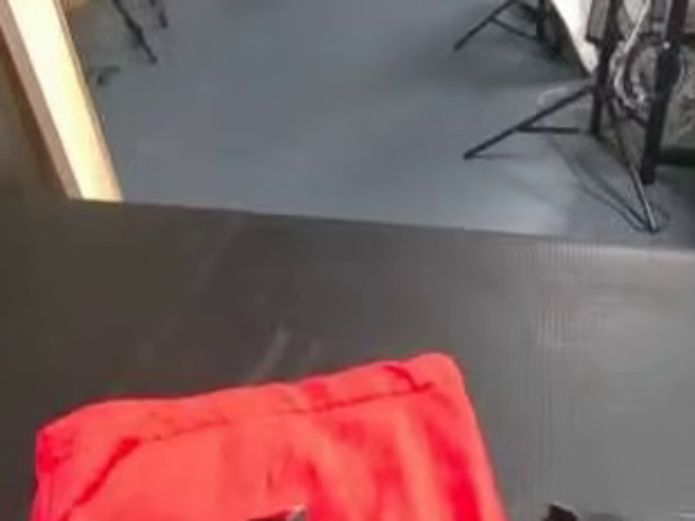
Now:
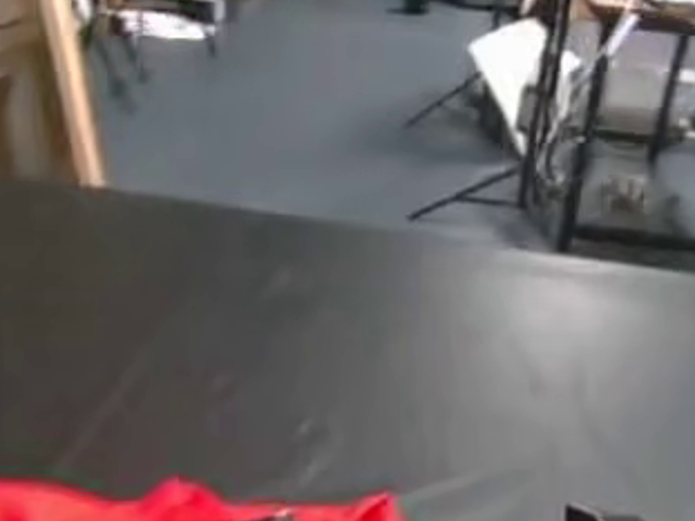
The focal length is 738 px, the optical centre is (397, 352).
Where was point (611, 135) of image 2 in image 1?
[693, 38]
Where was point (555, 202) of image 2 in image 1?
[635, 124]
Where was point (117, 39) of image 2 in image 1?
out of view
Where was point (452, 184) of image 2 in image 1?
[513, 112]
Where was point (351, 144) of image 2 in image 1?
[395, 75]
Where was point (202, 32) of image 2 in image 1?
out of view
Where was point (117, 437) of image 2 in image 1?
out of view
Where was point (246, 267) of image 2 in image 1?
[204, 337]
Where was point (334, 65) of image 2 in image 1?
out of view
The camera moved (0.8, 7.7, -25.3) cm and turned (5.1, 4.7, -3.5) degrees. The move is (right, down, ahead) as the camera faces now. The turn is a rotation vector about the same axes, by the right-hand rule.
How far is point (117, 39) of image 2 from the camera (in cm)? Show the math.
Match in image 1: out of view, so can't triangulate
Depth by eye ≈ 412.9 cm
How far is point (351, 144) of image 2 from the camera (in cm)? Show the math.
Match in image 1: (395, 75)
Lens distortion: small
Without the rotation = (395, 75) rotated by (-5.1, -4.7, 3.5) degrees = (350, 146)
Shift in y = 146 − 144 = 2 px, too small to triangulate
Depth by eye ≈ 308.3 cm
